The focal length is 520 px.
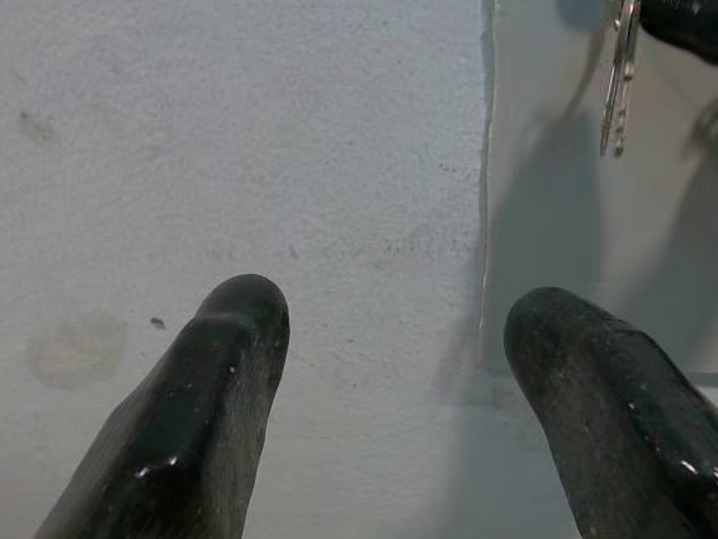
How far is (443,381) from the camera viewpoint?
0.964ft

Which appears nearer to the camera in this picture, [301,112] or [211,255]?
[301,112]

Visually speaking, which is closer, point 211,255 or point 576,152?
point 576,152

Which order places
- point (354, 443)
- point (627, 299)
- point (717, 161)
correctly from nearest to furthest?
1. point (717, 161)
2. point (627, 299)
3. point (354, 443)

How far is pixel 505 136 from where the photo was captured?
234 mm

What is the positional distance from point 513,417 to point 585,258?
0.343 feet

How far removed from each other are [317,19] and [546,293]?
18.1 centimetres

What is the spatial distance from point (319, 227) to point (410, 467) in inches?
6.43

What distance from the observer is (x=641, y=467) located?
62 mm

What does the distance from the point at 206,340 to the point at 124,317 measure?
0.268 metres

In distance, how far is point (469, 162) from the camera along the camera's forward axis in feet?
0.796

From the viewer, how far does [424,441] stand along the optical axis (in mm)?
313

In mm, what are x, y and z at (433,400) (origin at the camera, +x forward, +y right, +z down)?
(300, 43, 76)

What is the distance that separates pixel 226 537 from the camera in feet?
0.226

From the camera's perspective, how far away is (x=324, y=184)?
258 mm

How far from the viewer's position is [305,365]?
0.305 metres

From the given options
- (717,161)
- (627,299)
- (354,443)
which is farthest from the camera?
(354,443)

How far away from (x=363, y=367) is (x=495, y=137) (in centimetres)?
14.6

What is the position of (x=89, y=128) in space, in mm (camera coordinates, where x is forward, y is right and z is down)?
(265, -139, -73)

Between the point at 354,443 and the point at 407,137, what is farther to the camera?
the point at 354,443

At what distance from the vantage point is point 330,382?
1.005ft

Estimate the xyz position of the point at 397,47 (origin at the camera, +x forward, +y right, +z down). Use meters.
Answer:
(0.228, 0.017, -0.099)

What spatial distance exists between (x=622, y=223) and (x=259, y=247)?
0.595 ft
